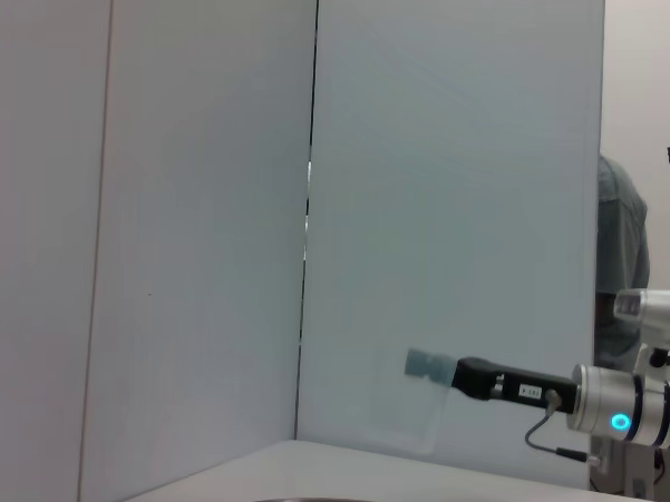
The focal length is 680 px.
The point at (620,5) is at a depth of 226.6 cm.
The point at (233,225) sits 85.3 cm from the camera.
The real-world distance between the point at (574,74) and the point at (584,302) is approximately 29.2 cm.
